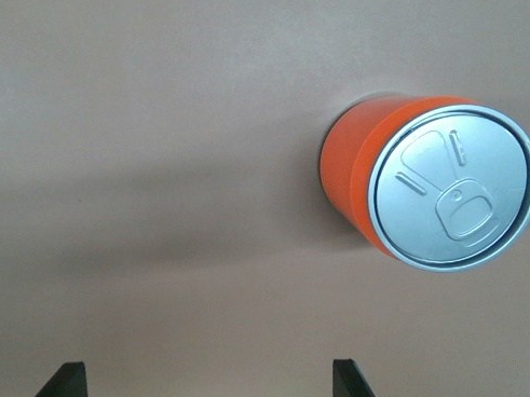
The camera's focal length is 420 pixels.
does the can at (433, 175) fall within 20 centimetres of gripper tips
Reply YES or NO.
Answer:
NO
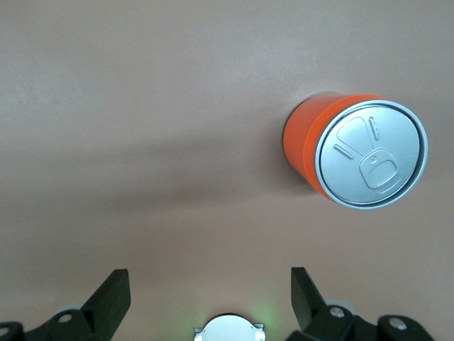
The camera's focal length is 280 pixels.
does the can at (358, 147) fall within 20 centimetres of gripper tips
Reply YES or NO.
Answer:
NO
